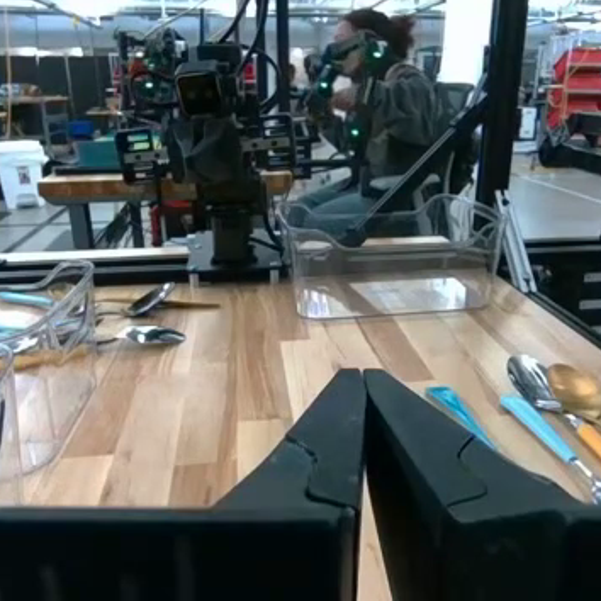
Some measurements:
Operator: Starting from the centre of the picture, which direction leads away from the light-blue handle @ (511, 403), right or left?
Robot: Left
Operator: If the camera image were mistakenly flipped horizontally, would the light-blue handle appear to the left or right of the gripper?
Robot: Left
